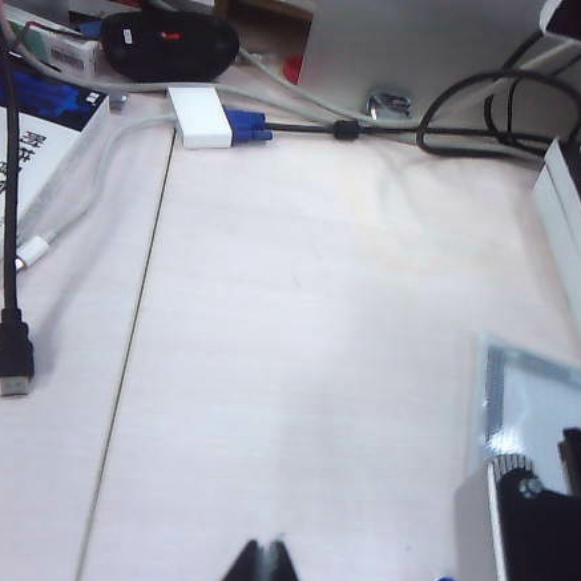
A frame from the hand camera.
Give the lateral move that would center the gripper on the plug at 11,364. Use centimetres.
With respect to the gripper tips, the lateral displacement of the plug at 11,364 is 15.2 cm to the left.

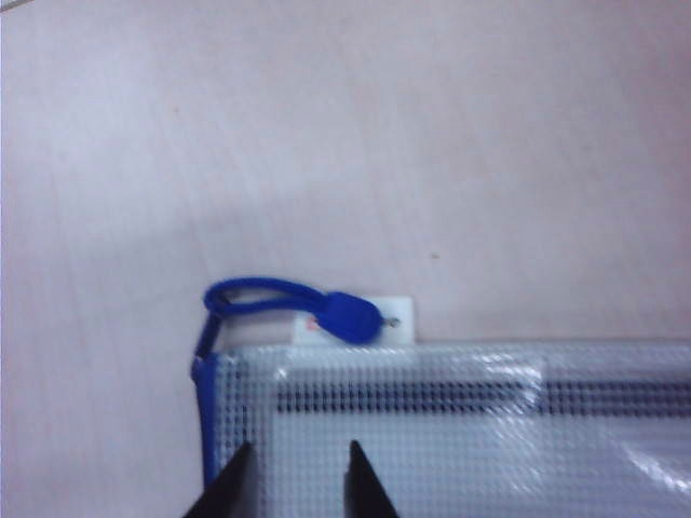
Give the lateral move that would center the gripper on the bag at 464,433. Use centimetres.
With respect to the gripper tips, the lateral displacement of the bag at 464,433 is 4.3 cm to the right.

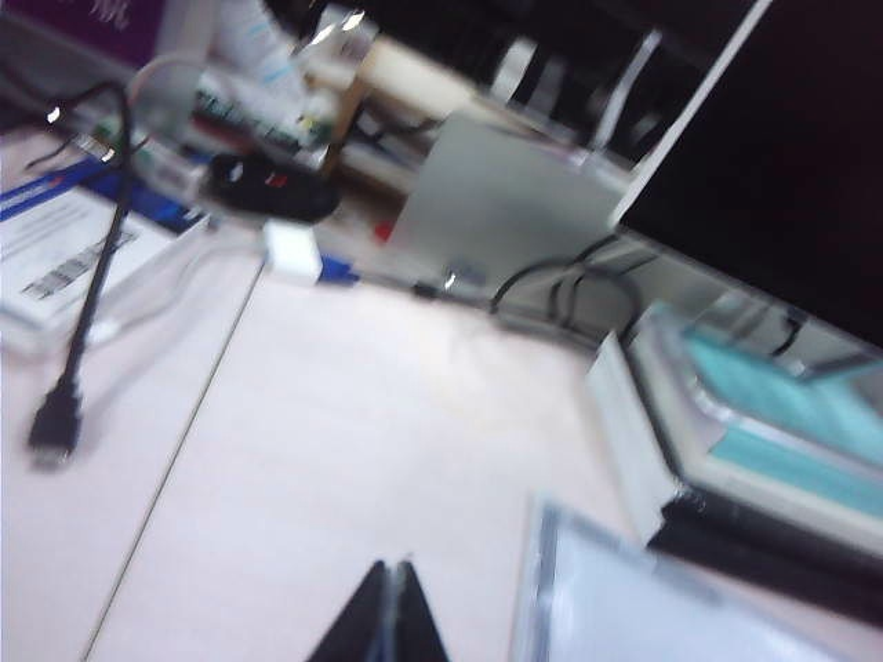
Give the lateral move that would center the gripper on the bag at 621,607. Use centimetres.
With respect to the gripper tips, the lateral displacement of the bag at 621,607 is 11.3 cm to the right.

